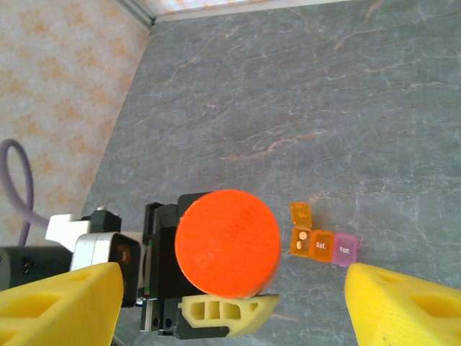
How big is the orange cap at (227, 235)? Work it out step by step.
Physical span ≈ 4.9 cm
Edge pixels: (227, 190), (227, 298)
Span in pixels = 298 - 190 = 108 px
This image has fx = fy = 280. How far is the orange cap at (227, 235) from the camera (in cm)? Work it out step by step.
Depth = focal length · physical span / span in pixels = 280 · 4.9 / 108 = 12.7 cm
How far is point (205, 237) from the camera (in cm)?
13.4
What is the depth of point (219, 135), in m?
0.539
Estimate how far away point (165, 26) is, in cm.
72.8
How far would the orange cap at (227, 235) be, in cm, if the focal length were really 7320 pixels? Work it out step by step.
Depth = focal length · physical span / span in pixels = 7320 · 4.9 / 108 = 332.1 cm
